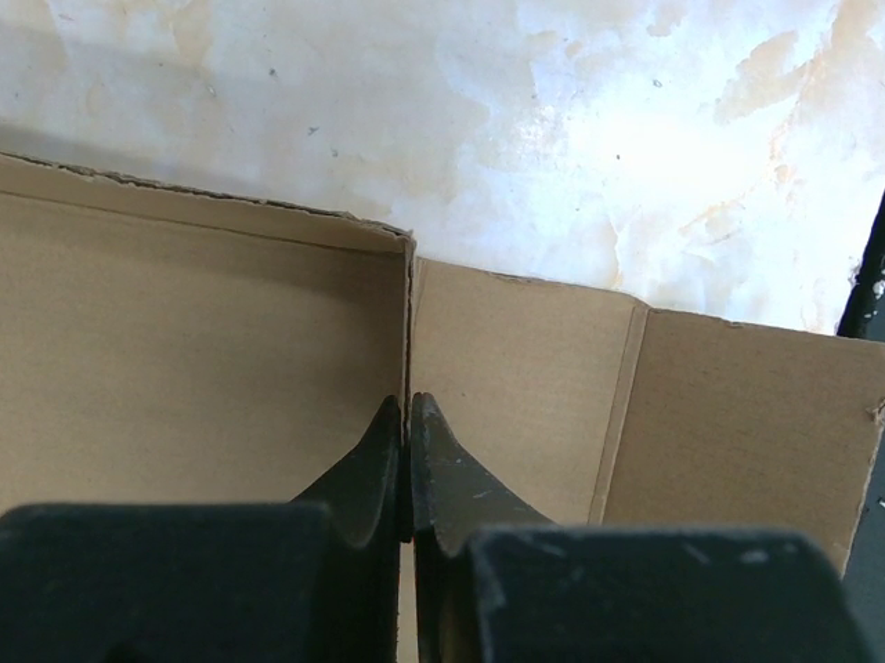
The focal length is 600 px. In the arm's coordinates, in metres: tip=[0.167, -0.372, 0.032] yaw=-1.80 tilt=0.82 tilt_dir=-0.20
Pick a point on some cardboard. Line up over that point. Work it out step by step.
Cardboard: pixel (105, 337)
Going straight down, the gripper lands at: (412, 397)
Offset right in the picture ≈ -0.090 m
Offset up in the picture ≈ 0.016 m
Picture right, in the arm's axes = (cos(yaw), sin(yaw)) = (cos(-1.80), sin(-1.80)) = (-0.227, -0.974)
Picture up, in the arm's axes = (-sin(yaw), cos(yaw)) = (0.974, -0.227)
Move = offset right × picture right + offset up × picture up = -0.090 × (-0.227, -0.974) + 0.016 × (0.974, -0.227) = (0.036, 0.084) m
Goal = tip + move = (0.167, -0.372) + (0.036, 0.084) = (0.203, -0.288) m
Length of the move = √(0.036² + 0.084²) = 0.091 m
Lined up before the move (within 0.02 m)? 0.091 ≥ 0.02, so no
